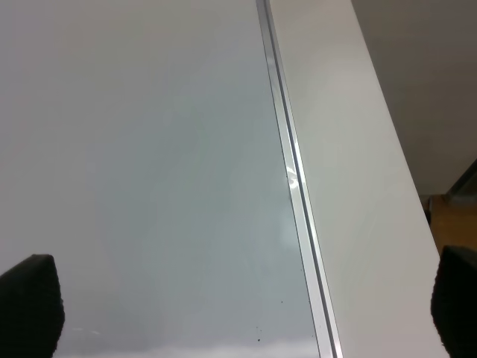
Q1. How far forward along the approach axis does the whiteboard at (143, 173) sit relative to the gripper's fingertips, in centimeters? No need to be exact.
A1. 29 centimeters.

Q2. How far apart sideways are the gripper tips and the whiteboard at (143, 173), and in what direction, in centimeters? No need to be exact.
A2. 9 centimeters left.

